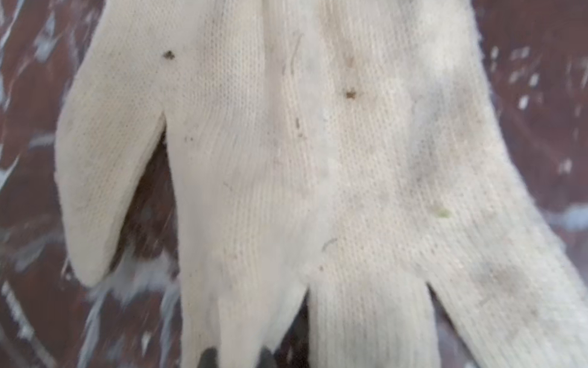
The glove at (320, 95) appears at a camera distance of 10.9 cm.
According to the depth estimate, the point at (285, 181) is 10.6 cm from the camera.
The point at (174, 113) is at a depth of 11.1 cm.
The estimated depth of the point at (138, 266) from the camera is 12.2 cm.
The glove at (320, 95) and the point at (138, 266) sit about 7.3 cm from each other.
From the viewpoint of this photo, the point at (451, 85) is 10.8 cm away.
